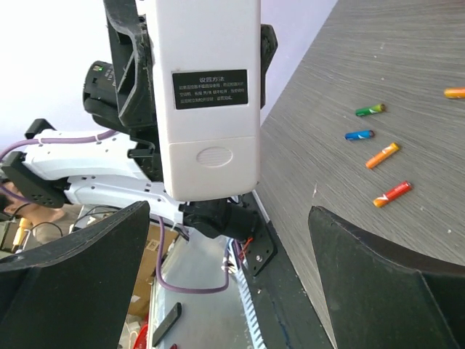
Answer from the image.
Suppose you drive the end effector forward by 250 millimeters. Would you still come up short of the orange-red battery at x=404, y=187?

No.

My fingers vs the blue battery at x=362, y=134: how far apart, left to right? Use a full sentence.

Lining my fingers up with the blue battery at x=362, y=134 takes a sideways move of 175 millimeters right.

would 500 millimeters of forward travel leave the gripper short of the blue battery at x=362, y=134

No.

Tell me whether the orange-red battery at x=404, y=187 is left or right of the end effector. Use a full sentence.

To grasp the orange-red battery at x=404, y=187, the jaws have to slide right.

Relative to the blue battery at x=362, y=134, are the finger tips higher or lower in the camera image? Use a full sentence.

In the camera image, the finger tips appear lower than the blue battery at x=362, y=134.

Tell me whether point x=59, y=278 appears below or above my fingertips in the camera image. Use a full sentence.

In the camera image, point x=59, y=278 is below the fingertips.

